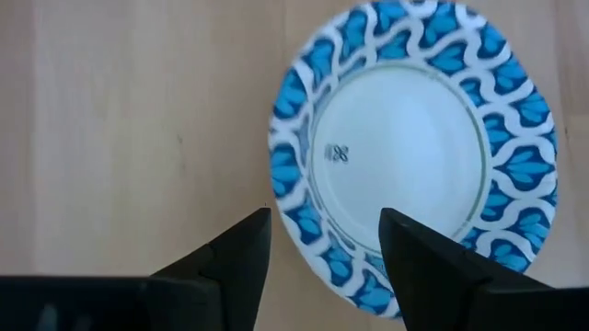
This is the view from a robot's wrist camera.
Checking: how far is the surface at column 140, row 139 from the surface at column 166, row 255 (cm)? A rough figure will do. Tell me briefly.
Straight-line distance, the surface at column 140, row 139 to the surface at column 166, row 255: 7 centimetres.
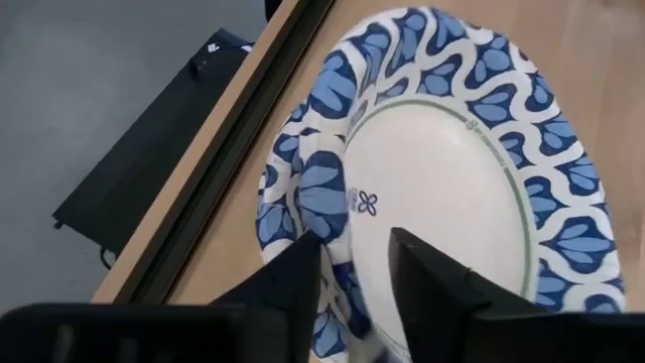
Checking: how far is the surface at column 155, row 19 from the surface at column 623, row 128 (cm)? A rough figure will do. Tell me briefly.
Straight-line distance, the surface at column 155, row 19 to the surface at column 623, row 128: 135 centimetres.
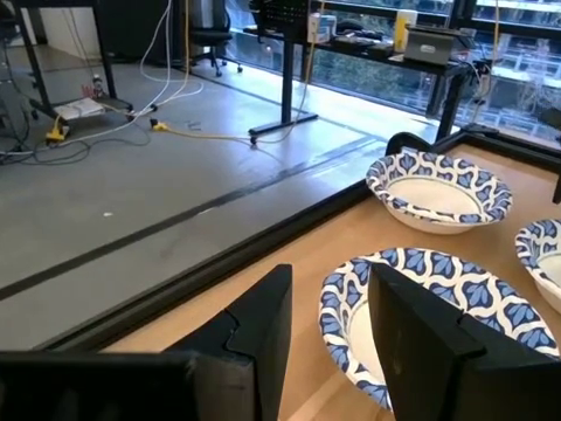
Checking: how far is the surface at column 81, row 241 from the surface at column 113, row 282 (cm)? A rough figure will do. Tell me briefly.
Straight-line distance, the surface at column 81, row 241 to the surface at column 113, row 282: 36 centimetres.
